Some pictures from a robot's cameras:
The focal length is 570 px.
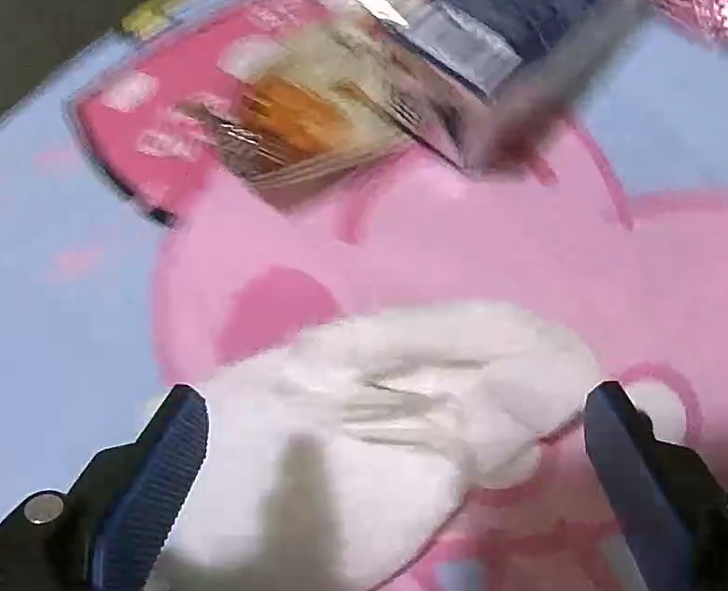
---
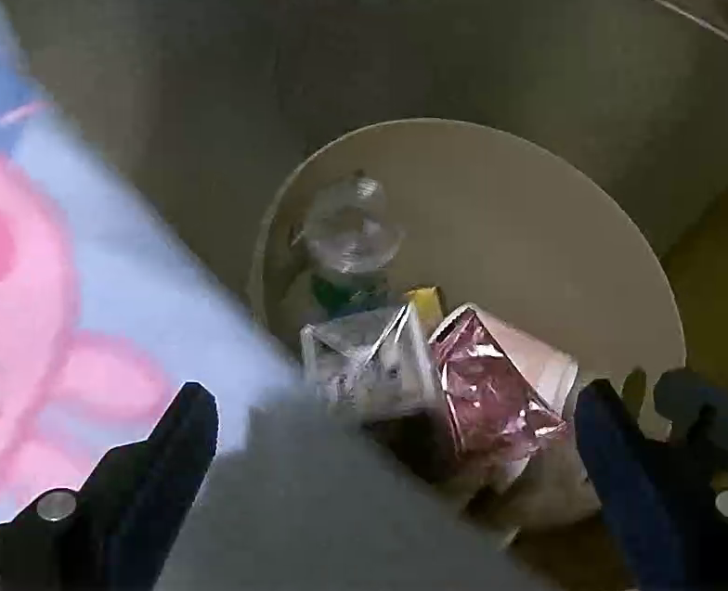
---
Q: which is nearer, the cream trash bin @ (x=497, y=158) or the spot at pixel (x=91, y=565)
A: the spot at pixel (x=91, y=565)
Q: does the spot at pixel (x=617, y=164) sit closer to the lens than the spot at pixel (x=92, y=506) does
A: no
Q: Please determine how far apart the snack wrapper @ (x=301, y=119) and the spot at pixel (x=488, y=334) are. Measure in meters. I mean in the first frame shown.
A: 0.108m
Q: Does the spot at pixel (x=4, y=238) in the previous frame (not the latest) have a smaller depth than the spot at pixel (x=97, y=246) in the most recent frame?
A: no
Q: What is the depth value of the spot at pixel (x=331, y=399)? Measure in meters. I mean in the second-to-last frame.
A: 0.157m
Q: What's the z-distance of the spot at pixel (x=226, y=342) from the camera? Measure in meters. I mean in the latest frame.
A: 0.180m
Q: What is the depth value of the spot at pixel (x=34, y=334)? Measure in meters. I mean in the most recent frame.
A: 0.164m
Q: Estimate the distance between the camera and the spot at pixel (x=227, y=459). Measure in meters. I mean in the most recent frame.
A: 0.163m
